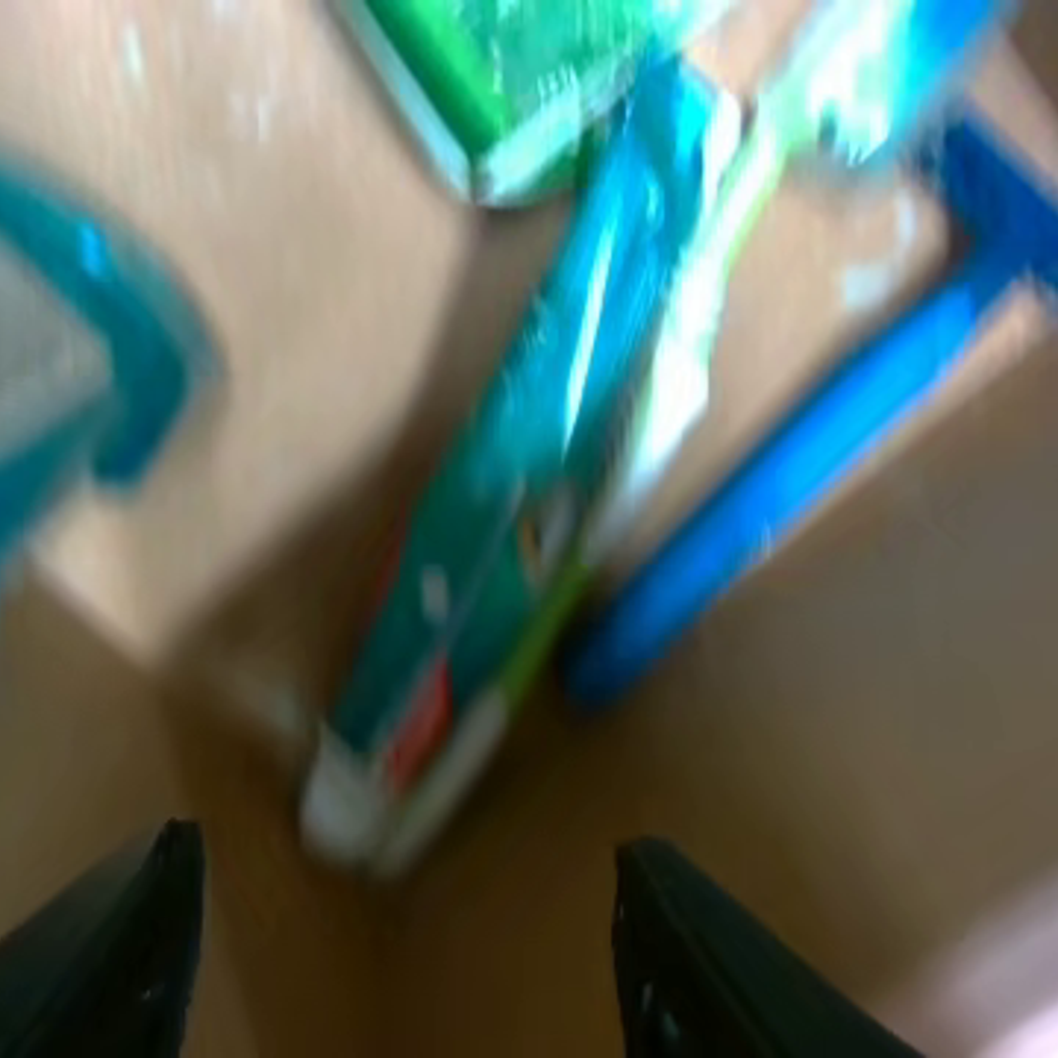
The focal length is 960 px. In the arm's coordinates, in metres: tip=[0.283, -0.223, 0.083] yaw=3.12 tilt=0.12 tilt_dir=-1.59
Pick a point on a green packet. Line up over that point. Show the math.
Green packet: at (506, 72)
Going straight down, the gripper lands at: (398, 587)
Offset right in the picture: about 0.013 m
Offset up in the picture: about 0.079 m
Picture right, in the arm's axes = (cos(yaw), sin(yaw)) = (cos(3.12), sin(3.12)) = (-1.000, 0.022)
Picture up, in the arm's axes = (-sin(yaw), cos(yaw)) = (-0.022, -1.000)
Move = offset right * picture right + offset up * picture up = 0.013 * (-1.000, 0.022) + 0.079 * (-0.022, -1.000) = (-0.015, -0.079) m
New position = tip + move = (0.283, -0.223) + (-0.015, -0.079) = (0.268, -0.302) m
Length of the move = sqrt((-0.015)^2 + (-0.079)^2) = 0.080 m
Lined up to begin with (within 0.02 m)? 0.080 >= 0.02, so no
